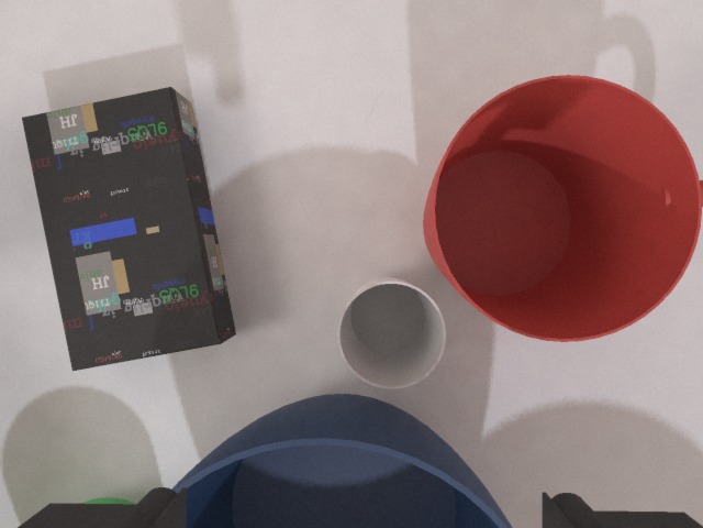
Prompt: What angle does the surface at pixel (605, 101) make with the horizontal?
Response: 88°

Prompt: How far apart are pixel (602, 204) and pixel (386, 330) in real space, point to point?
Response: 119 millimeters

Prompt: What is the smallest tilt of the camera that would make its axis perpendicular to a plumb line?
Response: 87°

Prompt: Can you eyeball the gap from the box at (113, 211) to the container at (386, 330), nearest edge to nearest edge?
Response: 60 millimeters

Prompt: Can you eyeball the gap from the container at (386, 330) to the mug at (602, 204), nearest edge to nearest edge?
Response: 10 millimeters

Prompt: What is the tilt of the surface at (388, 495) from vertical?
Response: 90°

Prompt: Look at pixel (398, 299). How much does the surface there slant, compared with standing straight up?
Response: 90°

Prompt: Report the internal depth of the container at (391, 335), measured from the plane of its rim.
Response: 61 millimeters

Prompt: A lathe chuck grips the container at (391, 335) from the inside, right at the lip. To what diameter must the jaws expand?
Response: 42 millimeters

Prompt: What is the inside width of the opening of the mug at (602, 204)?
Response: 86 millimeters

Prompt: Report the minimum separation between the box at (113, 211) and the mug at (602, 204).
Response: 105 millimeters

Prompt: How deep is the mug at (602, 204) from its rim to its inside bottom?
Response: 98 millimeters

